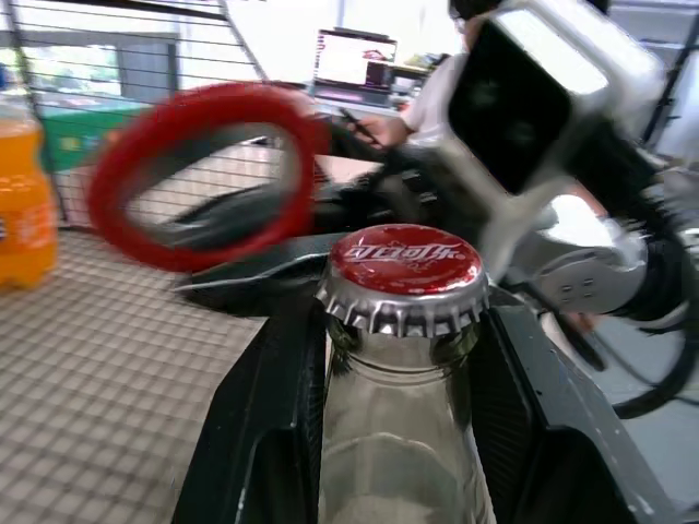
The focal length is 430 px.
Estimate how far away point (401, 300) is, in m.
0.07
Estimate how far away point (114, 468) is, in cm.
21.0
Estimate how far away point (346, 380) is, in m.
0.08
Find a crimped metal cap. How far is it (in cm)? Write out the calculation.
Position in the image: (397, 278)
Endpoints: (325, 273), (487, 288)
Apparent size = √((487 - 325)² + (288 - 273)²) = 163 px
Actual size ≈ 2.9 cm
Distance from the camera = focal length · actual size / apparent size = 430 · 2.9 / 163 = 7.7 cm
